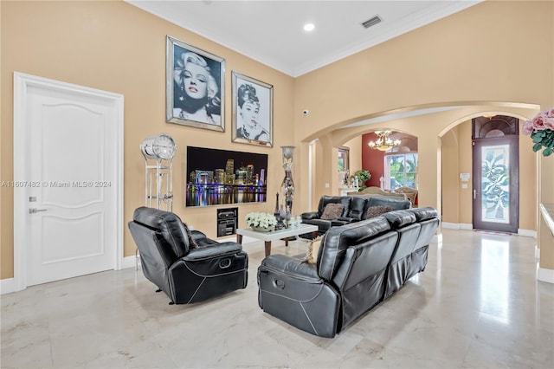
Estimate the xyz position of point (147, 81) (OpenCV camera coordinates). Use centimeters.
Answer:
(-197, -156, 419)

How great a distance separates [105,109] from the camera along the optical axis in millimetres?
3838

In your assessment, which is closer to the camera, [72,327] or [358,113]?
[72,327]

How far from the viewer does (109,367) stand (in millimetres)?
1857

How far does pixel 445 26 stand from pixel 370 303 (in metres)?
4.38

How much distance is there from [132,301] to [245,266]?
1217 mm

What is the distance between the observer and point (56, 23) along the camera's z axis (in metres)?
3.39

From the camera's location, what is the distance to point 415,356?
1972 millimetres

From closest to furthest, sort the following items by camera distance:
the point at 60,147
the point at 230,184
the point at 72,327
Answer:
1. the point at 72,327
2. the point at 60,147
3. the point at 230,184

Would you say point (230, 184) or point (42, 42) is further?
point (230, 184)

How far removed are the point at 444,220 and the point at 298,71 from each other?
5699 mm

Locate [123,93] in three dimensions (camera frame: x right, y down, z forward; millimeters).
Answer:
(-2204, -1310, 3938)

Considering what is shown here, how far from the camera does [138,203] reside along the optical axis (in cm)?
409

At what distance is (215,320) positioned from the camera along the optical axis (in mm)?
2484

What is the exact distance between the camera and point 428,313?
2.61 meters

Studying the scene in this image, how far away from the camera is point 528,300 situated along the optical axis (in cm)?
294

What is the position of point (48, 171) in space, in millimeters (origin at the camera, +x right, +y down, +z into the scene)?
(-2837, -167, 3414)

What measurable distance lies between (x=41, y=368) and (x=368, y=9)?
18.4 ft

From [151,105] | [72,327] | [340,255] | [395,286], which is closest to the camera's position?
[340,255]

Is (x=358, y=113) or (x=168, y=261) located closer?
(x=168, y=261)

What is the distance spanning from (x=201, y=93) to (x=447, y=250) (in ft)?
17.3

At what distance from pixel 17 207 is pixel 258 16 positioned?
4252 millimetres

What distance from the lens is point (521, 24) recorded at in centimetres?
366
